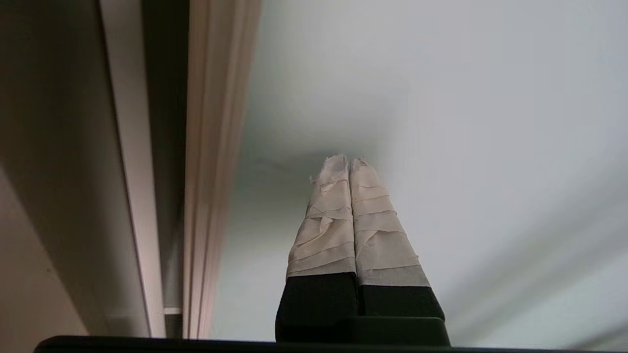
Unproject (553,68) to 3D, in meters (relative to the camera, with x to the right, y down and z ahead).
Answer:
(0.125, -0.059, 0.166)

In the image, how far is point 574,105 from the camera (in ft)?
0.60

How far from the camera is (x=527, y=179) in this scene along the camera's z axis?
8.51 inches

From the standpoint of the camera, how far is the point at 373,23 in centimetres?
13.9

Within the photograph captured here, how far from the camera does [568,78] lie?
0.17 metres

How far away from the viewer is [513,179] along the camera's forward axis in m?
0.21

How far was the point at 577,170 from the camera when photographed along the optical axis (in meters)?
0.22

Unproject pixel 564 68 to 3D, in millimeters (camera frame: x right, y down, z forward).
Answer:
(131, -59, 166)

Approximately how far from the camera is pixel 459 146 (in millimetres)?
191

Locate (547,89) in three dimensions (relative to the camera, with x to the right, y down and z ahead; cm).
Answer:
(12.8, -5.0, 17.4)

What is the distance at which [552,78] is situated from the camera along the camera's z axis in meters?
0.17

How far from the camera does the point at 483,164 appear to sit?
0.663ft
